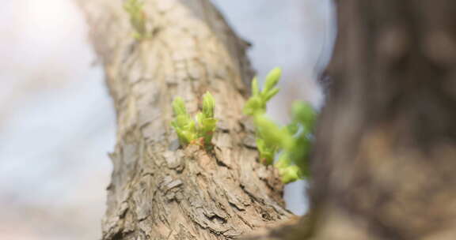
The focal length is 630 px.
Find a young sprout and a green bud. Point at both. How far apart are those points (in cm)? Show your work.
Young sprout: at (279, 135), depth ~ 28.7 cm
Green bud: at (272, 132), depth ~ 29.0 cm
Difference in the image plane ~ 0.3 cm
Depth difference = 29.0 - 28.7 = 0.3 cm
Straight-line distance = sqrt(difference in the image plane**2 + depth difference**2) = sqrt(0.3**2 + 0.3**2) = 0.4 cm
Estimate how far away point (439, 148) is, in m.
0.211
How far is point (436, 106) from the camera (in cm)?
21.0
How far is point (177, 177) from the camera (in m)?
0.382
